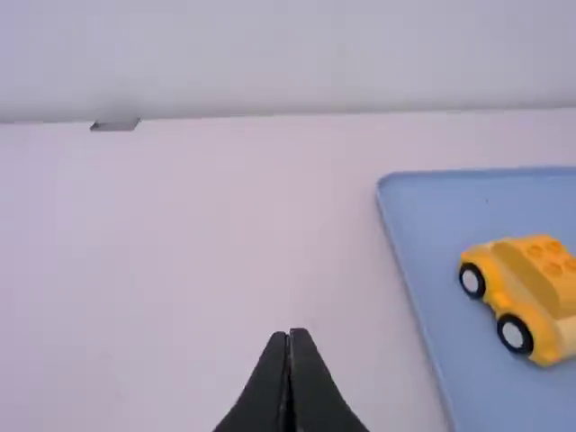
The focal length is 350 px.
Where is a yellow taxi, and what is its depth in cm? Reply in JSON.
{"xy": [530, 292], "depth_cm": 24.2}
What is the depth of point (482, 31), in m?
0.482
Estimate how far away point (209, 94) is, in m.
0.532
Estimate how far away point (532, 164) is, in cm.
42.6
